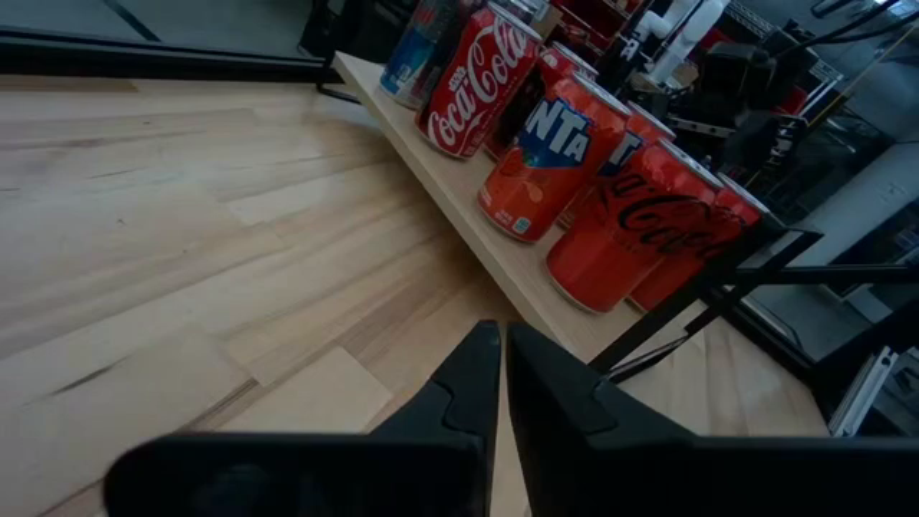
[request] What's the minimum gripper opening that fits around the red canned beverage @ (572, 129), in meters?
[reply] 0.057 meters
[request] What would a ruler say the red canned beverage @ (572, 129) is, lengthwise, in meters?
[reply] 0.120 meters end to end.
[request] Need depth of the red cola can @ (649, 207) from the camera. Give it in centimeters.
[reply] The camera is 29.6 centimeters from the red cola can @ (649, 207).
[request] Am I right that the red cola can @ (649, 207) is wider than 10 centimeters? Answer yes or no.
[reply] no
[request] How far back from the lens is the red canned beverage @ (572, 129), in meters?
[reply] The depth is 0.313 meters.
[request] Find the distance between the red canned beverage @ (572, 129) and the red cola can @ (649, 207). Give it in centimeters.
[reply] approx 7.3 centimeters
